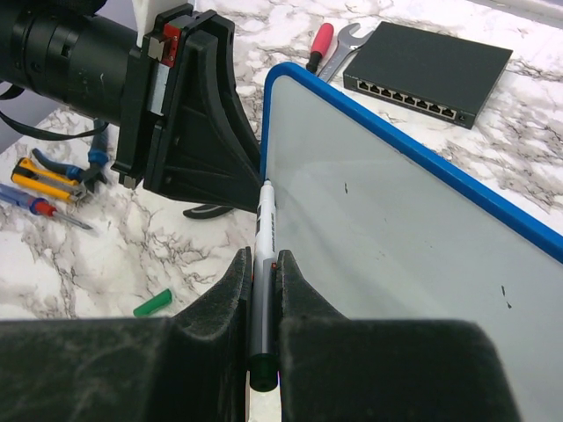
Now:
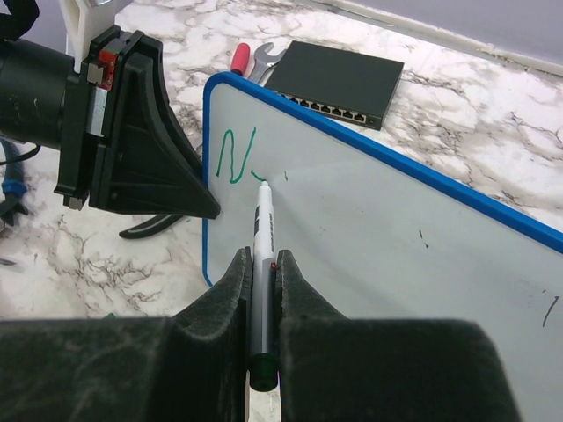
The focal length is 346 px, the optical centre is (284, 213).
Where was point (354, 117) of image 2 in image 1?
[441, 112]
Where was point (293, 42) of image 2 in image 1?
[382, 23]
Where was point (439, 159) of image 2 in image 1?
[541, 169]
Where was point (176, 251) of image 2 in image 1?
[234, 237]
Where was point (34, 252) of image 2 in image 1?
[109, 220]
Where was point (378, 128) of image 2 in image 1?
[469, 127]
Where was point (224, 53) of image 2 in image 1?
[306, 33]
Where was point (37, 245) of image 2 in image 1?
[111, 213]
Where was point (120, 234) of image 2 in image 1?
[184, 212]
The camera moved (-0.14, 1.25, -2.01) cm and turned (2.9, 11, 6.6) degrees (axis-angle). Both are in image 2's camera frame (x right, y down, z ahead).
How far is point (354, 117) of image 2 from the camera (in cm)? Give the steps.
In image 1: (441, 112)
Lens distortion: small
Corrected for the turn = (441, 112) rotated by (-2.9, -11, -6.6) degrees = (355, 124)
Parallax in y = 124 - 117 = 7 px, too small to triangulate
Depth by eye ≈ 42.5 cm
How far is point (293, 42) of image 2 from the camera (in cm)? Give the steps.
In image 1: (382, 23)
Lens distortion: small
Corrected for the turn = (382, 23) rotated by (-2.9, -11, -6.6) degrees = (292, 44)
Parallax in y = 44 - 42 = 2 px, too small to triangulate
Depth by eye ≈ 48.0 cm
